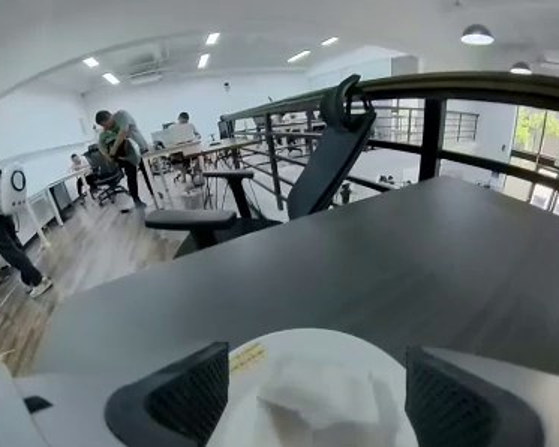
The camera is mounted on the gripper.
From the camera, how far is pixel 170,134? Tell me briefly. It's roughly 3.2 meters from the lens.
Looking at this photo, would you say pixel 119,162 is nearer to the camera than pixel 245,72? yes
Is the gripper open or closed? It is open.
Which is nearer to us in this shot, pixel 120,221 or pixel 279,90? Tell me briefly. It looks like pixel 120,221 is nearer.
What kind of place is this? It looks like a bright open-plan office with desks, chairs and a wood-look floor.
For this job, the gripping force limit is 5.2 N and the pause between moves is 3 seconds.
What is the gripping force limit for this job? 5.2 N
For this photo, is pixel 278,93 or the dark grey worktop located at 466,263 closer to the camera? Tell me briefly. I'd say the dark grey worktop located at 466,263.
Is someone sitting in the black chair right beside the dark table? No, that chair is empty.
